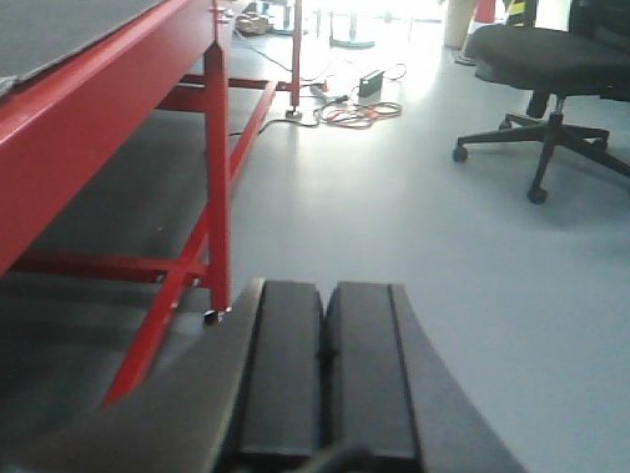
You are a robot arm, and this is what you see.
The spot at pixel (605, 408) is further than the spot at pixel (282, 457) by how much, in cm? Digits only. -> 122
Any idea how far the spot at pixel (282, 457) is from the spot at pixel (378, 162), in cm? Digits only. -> 218
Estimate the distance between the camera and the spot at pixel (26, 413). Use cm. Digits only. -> 119
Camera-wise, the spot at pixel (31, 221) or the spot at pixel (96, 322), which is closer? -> spot at pixel (31, 221)
